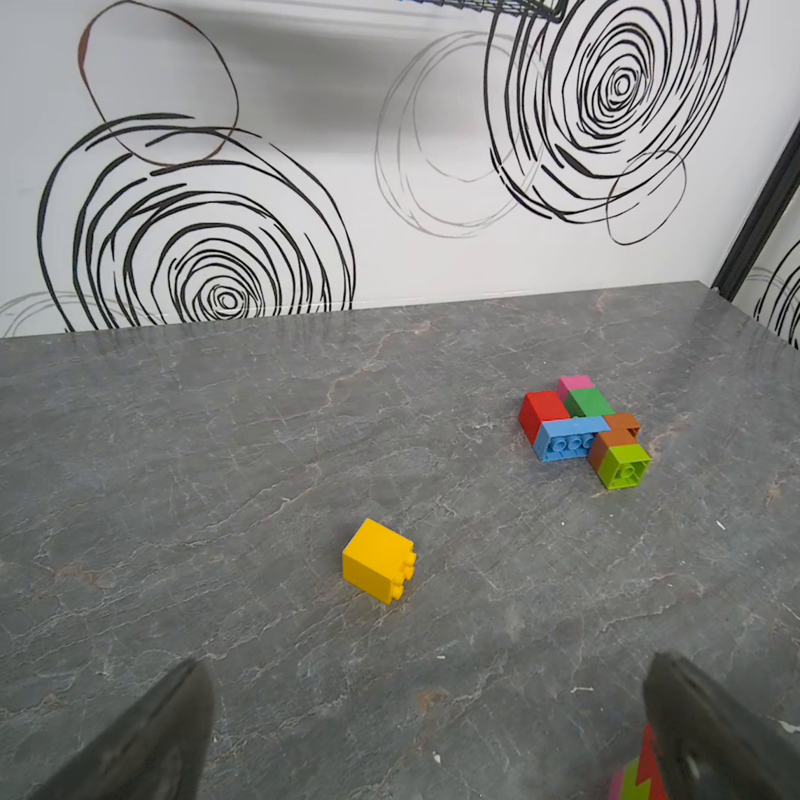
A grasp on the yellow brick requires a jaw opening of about 47 millimeters.
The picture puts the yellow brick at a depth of 319 millimeters.
